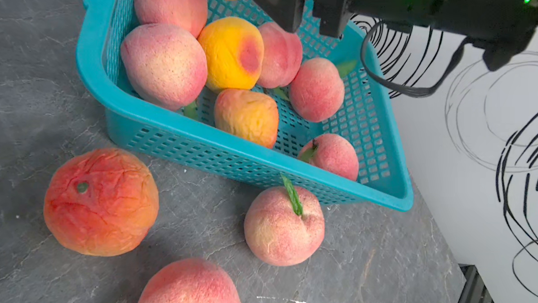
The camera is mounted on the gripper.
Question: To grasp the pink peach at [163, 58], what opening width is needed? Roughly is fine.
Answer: Roughly 7 cm.

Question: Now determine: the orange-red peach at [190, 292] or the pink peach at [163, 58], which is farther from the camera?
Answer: The pink peach.

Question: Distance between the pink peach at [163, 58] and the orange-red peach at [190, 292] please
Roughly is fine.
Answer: Roughly 17 cm.

